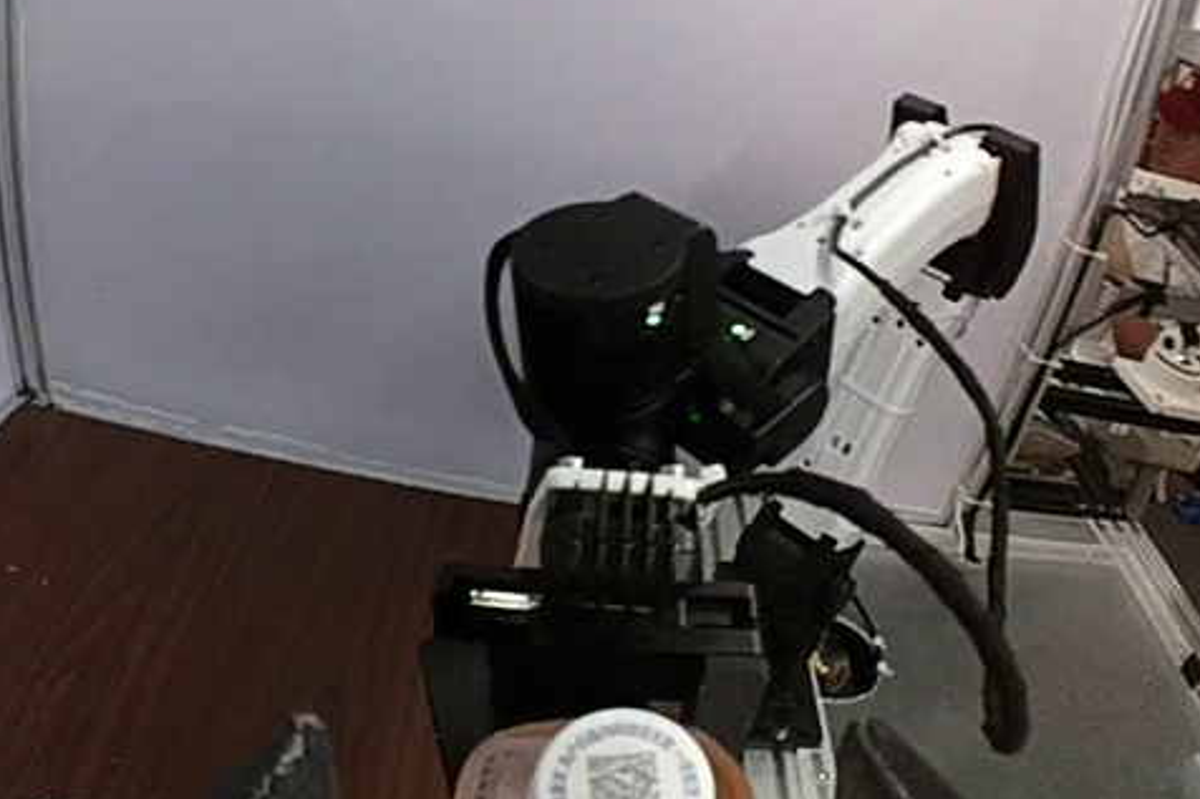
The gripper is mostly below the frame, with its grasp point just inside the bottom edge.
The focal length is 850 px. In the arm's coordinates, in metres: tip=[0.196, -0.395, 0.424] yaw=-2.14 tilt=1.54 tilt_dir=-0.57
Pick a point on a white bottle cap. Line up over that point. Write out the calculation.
White bottle cap: at (623, 792)
Spot straight below the gripper: below the image
Gap right in the image ≈ 0.010 m
Gap up in the image ≈ 0.016 m
Image right, in the arm's axes = (cos(yaw), sin(yaw)) = (cos(-2.14), sin(-2.14)) = (-0.539, -0.842)
Image up, in the arm's axes = (-sin(yaw), cos(yaw)) = (0.842, -0.539)
Move = gap right × image right + gap up × image up = 0.010 × (-0.539, -0.842) + 0.016 × (0.842, -0.539) = (0.008, -0.017) m
New position = tip + move = (0.196, -0.395) + (0.008, -0.017) = (0.204, -0.412) m
Length of the move = √(0.008² + (-0.017)²) = 0.019 m
Lined up already (within 0.02 m)? 0.019 < 0.02, so yes
